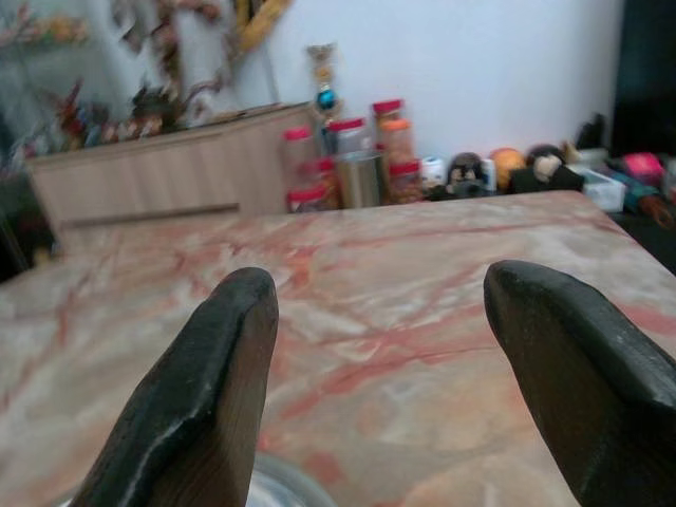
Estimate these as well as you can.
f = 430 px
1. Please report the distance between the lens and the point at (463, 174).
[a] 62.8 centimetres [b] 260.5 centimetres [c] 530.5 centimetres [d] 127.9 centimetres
[d]
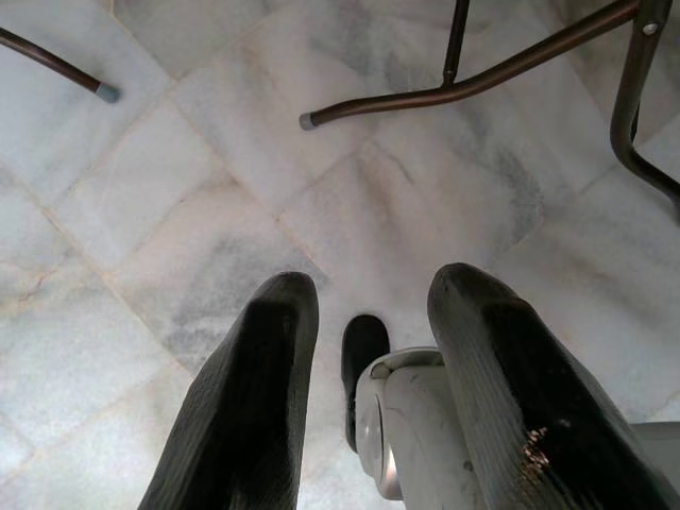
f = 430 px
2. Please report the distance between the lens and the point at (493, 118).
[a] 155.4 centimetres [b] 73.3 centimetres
[b]
